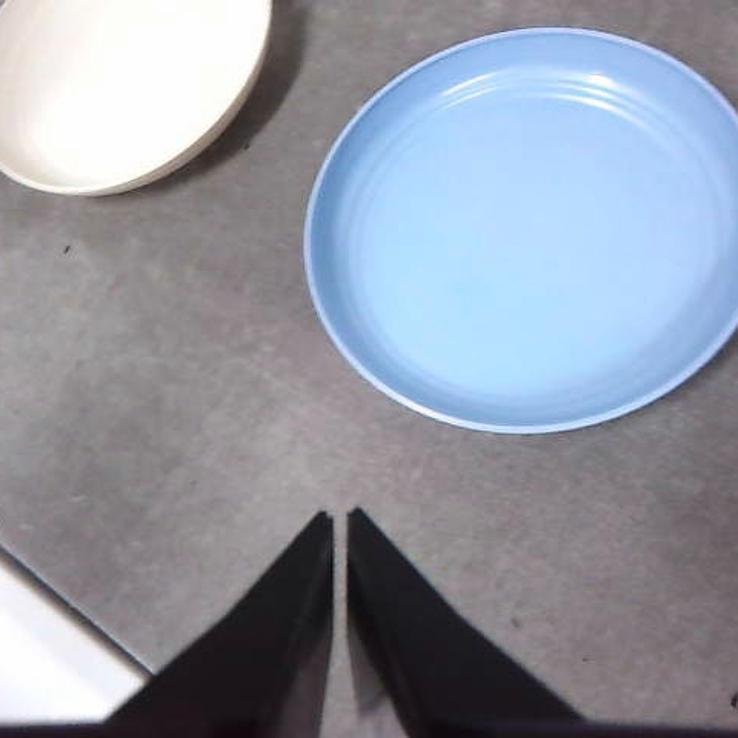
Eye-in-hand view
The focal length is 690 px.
my fingertips and the blue plate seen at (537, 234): how far apart?
9.6 inches
